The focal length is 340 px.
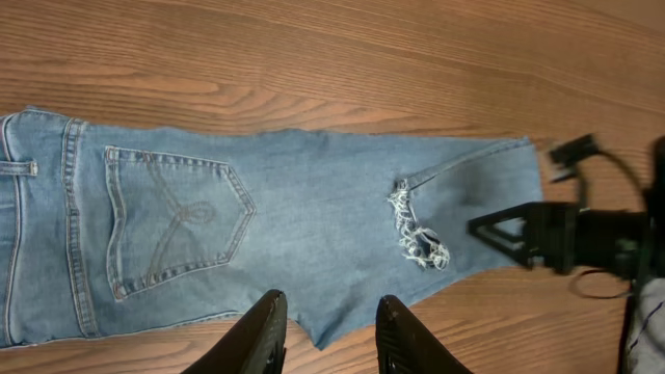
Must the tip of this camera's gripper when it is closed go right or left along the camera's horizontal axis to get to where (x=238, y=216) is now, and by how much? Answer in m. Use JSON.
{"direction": "left", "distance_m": 0.107}

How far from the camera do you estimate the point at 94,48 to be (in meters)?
0.348

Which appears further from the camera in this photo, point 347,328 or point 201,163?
point 347,328

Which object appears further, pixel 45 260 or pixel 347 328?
pixel 347 328

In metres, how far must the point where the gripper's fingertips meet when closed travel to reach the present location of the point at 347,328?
0.349

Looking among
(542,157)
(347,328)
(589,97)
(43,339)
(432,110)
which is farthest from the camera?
(589,97)

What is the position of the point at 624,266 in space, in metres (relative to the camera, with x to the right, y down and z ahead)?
(0.255, 0.069, 0.293)

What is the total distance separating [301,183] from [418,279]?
0.205m

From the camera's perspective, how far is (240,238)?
382 millimetres

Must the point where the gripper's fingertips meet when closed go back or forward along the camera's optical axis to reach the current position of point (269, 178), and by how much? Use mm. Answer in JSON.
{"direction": "forward", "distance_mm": 303}

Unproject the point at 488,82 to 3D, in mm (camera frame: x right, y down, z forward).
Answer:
(242, -164, 523)

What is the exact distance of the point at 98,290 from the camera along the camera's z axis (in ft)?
1.092

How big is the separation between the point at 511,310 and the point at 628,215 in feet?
0.852

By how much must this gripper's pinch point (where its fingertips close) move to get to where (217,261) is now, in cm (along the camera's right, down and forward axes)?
(-12.7, 4.7, 27.7)

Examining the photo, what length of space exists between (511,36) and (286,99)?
39.9cm

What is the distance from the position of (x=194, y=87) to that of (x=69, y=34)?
0.420ft

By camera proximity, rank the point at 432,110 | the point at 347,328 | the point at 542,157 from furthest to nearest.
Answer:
the point at 542,157
the point at 432,110
the point at 347,328

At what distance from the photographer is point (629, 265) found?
0.954 ft

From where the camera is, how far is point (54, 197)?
32.7 centimetres

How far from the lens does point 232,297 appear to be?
0.374 m

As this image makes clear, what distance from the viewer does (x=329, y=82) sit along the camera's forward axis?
43.3 cm

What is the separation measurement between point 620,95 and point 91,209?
0.860m

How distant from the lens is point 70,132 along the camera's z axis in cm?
33.5

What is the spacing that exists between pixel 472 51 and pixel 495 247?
32.0 centimetres

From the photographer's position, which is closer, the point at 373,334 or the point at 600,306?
the point at 373,334

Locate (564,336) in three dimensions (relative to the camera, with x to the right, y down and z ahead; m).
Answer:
(0.370, 0.237, 0.535)

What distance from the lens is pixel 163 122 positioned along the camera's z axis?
0.365m
